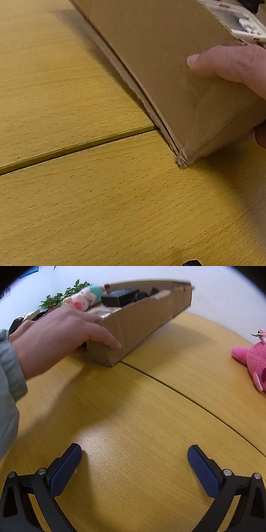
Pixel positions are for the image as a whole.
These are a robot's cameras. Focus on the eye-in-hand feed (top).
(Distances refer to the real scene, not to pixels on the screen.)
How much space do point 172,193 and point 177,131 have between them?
43 mm

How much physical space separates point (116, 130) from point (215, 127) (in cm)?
7.0

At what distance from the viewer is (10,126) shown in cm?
16.7

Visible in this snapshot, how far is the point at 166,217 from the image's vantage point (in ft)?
0.451

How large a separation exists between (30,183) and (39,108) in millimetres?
70

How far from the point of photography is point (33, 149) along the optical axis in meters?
0.155

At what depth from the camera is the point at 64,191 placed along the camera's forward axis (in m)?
0.137

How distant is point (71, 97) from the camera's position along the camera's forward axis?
202 mm

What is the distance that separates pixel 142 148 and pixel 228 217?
7.2cm

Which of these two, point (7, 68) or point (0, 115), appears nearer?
point (0, 115)

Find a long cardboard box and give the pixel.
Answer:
(142, 24)

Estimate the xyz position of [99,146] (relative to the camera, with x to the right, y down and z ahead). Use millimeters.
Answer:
(-22, 9, 167)

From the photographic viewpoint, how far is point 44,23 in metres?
0.334

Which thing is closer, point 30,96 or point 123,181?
point 123,181

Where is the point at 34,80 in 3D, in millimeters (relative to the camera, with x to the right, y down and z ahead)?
(-84, -49, 215)

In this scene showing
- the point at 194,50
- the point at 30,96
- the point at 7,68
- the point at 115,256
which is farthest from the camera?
the point at 7,68

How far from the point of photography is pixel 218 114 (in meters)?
0.141

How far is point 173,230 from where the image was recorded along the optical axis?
0.132 metres
